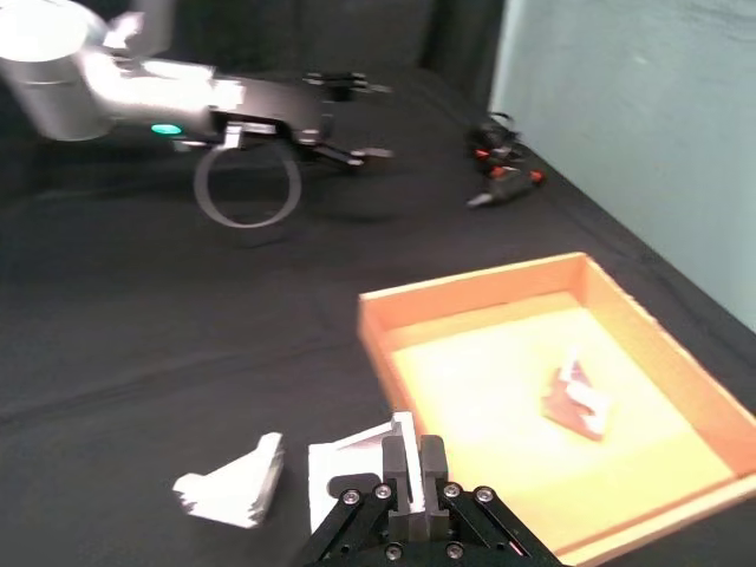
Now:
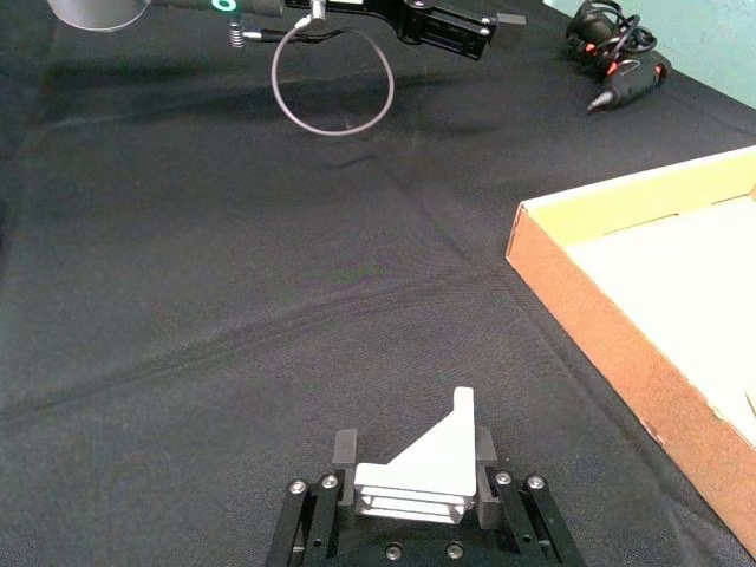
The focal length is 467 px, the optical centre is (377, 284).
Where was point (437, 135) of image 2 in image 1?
[340, 223]
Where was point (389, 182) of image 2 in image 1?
[289, 263]
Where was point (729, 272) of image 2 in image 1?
[528, 352]
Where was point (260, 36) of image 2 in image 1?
[201, 144]
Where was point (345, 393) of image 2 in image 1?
[210, 429]
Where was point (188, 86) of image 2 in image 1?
[150, 167]
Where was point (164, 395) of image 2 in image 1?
[80, 423]
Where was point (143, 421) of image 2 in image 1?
[61, 441]
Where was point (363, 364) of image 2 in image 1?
[228, 408]
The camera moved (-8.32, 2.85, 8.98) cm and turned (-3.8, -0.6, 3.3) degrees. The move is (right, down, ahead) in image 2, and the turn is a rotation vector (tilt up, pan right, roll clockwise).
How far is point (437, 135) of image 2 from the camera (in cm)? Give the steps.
Match in image 1: (340, 223)
Lens distortion: small
Corrected for the turn = (340, 223) rotated by (3.8, 0.6, -3.3) degrees = (340, 193)
Disparity in x = 340 - 437 = -97 px
Pixels from centre = 340 - 377 = -37 px
Depth = (focal length * move right - pixels from centre * move ahead) / disparity = (467 * (-8.32) - (-37) * 8.98) / (-97) = (-3885.44 - (-332.26)) / (-97) = -3553.18 / (-97) = 36.6 cm
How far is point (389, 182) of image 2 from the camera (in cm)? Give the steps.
Match in image 1: (289, 263)
Lens distortion: small
Corrected for the turn = (289, 263) rotated by (3.8, 0.6, -3.3) degrees = (292, 237)
Disparity in x = 292 - 389 = -97 px
Pixels from centre = 292 - 377 = -85 px
Depth = (focal length * move right - pixels from centre * move ahead) / disparity = (467 * (-8.32) - (-85) * 8.98) / (-97) = (-3885.44 - (-763.3)) / (-97) = -3122.14 / (-97) = 32.2 cm
